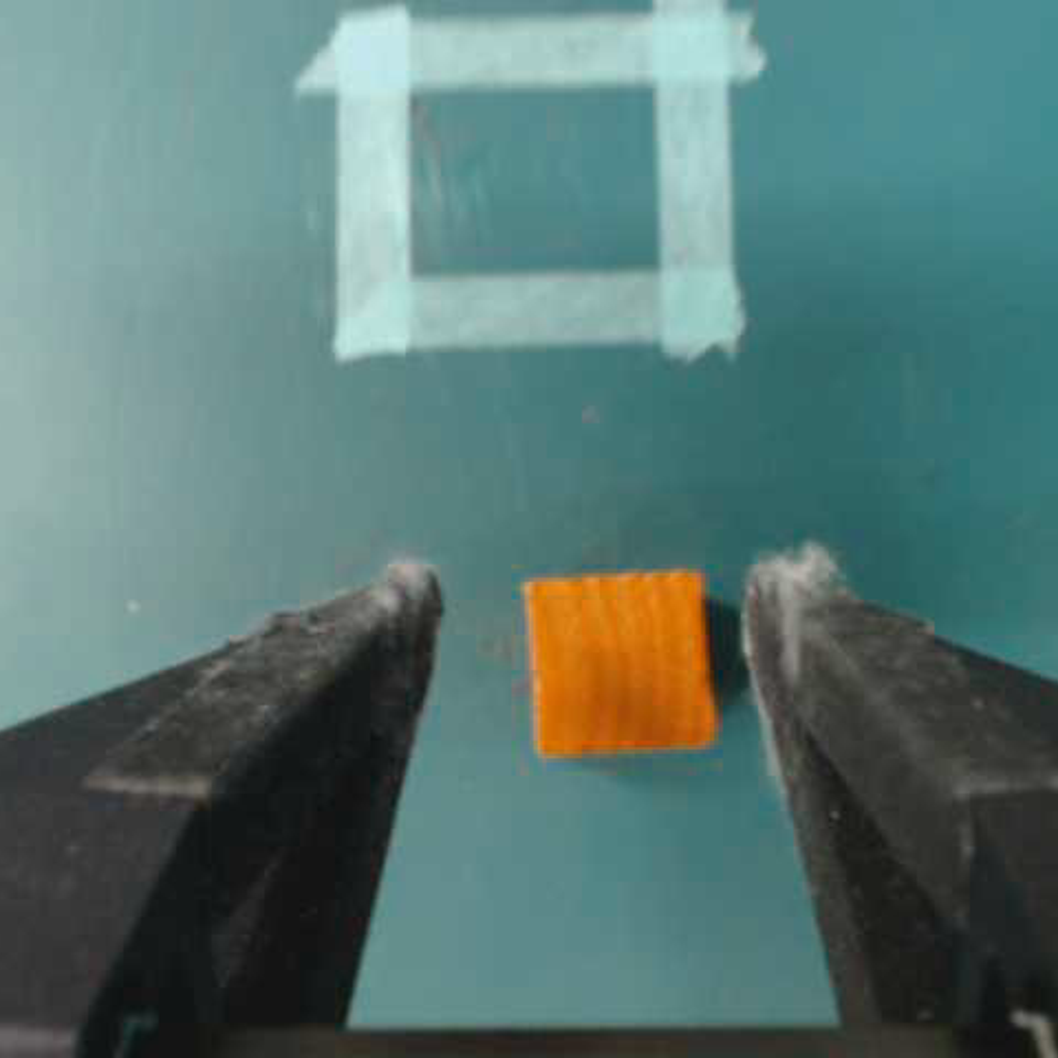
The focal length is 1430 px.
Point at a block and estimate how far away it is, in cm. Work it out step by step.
Pixel: (618, 664)
Edge pixels: (532, 670), (708, 657)
Apparent span = sqrt((708 - 532)^2 + (670 - 657)^2) = 176 px
Physical span ≈ 2.4 cm
Distance from the camera = focal length * physical span / apparent span = 1430 * 2.4 / 176 = 19.5 cm
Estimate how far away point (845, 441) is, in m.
0.229
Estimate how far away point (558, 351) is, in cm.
23.1
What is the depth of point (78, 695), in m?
0.221
